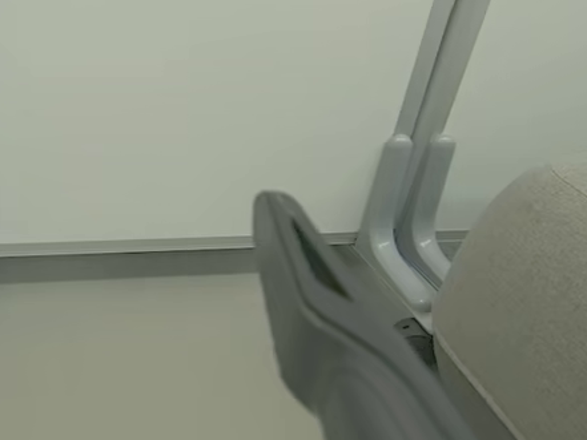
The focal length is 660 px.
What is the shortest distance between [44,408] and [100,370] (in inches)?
3.43

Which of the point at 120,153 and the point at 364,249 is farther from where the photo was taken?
the point at 364,249

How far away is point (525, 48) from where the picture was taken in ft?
3.109

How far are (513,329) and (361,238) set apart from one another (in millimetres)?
339

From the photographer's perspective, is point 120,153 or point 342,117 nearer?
point 120,153

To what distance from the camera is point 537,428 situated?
2.158ft

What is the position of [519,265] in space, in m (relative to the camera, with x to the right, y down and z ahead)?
(0.200, 0.040, 0.680)

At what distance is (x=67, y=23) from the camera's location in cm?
67.0

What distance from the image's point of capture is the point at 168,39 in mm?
731

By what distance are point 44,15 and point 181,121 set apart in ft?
0.704

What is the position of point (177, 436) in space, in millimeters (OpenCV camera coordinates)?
(-122, 233, 709)

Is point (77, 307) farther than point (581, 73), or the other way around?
point (581, 73)

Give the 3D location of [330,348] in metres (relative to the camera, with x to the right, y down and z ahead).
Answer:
(0.004, 0.015, 0.084)

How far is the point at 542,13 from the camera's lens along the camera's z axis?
928mm

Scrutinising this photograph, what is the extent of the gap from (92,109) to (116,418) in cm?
35.1

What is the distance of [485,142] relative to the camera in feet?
3.313

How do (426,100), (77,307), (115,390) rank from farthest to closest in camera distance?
(426,100) > (77,307) > (115,390)

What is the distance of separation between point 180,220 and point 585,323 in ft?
1.512

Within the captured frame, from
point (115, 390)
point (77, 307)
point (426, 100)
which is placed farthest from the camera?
point (426, 100)

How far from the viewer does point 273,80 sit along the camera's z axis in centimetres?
81.8

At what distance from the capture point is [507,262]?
696mm

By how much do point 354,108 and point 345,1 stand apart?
0.144 meters

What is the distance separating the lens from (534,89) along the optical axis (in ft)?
3.255
